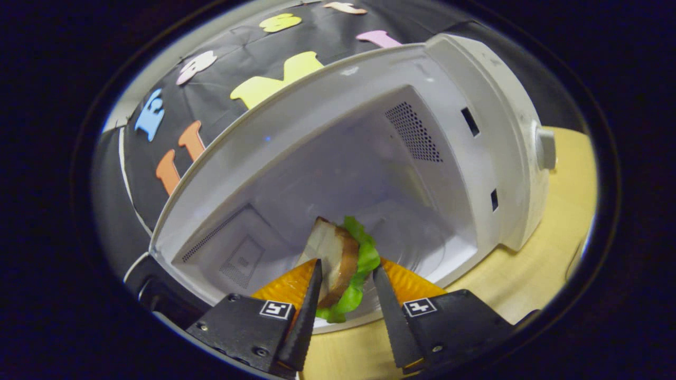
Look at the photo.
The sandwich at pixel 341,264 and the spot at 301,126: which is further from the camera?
the sandwich at pixel 341,264
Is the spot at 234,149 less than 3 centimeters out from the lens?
nope
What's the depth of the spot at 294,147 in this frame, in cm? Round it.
roughly 8 centimeters
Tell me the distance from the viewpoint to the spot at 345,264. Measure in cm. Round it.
roughly 11 centimeters
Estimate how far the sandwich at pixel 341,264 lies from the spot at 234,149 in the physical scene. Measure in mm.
roughly 108 millimeters
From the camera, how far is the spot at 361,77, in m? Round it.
roughly 0.07 meters
